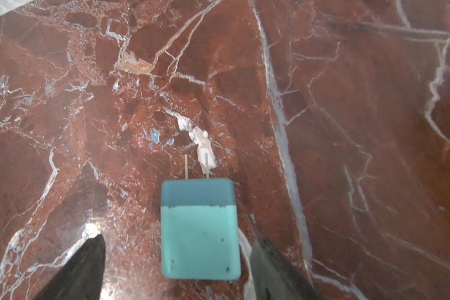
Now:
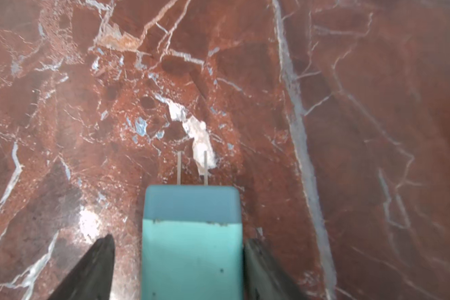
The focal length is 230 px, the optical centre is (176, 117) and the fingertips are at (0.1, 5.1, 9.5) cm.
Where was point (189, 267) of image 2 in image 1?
[198, 239]
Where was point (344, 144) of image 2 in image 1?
[318, 147]
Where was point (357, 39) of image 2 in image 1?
[328, 63]
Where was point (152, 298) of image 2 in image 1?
[171, 264]
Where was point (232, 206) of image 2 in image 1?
[228, 192]
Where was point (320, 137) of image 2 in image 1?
[298, 141]
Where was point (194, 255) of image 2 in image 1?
[201, 230]
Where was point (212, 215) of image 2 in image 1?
[213, 199]
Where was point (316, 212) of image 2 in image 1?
[296, 200]
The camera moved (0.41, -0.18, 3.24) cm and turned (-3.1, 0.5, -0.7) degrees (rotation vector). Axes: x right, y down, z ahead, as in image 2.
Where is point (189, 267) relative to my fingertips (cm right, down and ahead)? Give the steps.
In image 1: (198, 239)
Lens distortion: small
With the camera's turn undone = (198, 239) rotated by (3.1, -0.5, 0.7) degrees = (194, 224)
Disparity in y = 224 − 267 = -43 px
Pixels from centre = 224 − 117 = 107 px
Depth = (focal length × move down − pixels from centre × move ahead) ÷ disparity = (230 × (-0.18) − 107 × 3.24) ÷ (-43) = (-41.4 − 346.68) ÷ (-43) = -388.08 ÷ (-43) = 9.0 cm
Right of the camera ≈ 0.5 cm
Down from the camera ≈ 5.5 cm
From the fingertips = (right, down, depth) − fingertips = (0.5, 5.5, 9.0) − (0.1, 5.1, 9.5) = (0.4, 0.4, -0.5) cm
If I closed now, would that point be between the fingertips? yes
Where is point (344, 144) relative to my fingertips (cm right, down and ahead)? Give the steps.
In image 1: (318, 147)
Lens distortion: small
With the camera's turn undone = (318, 147) rotated by (3.1, -0.5, 0.7) degrees = (314, 136)
Disparity in x = 314 − 344 = -30 px
Pixels from centre = 314 − 176 = 138 px
Depth = (focal length × move right − pixels from centre × move ahead) ÷ disparity = (230 × 0.41 − 138 × 3.24) ÷ (-30) = (94.3 − 447.12) ÷ (-30) = -352.82 ÷ (-30) = 11.8 cm
Right of the camera = (x − centre x) × depth ÷ focal length = (344 − 176) × 11.8 ÷ 230 = 8.6 cm
Down from the camera = (y − centre y) × depth ÷ focal length = (144 − 117) × 11.8 ÷ 230 = 1.4 cm
From the fingertips = (right, down, depth) − fingertips = (8.6, 1.4, 11.8) − (0.1, 5.1, 9.5) = (8.5, -3.7, 2.3) cm
If I closed now, would that point be between the fingertips? no
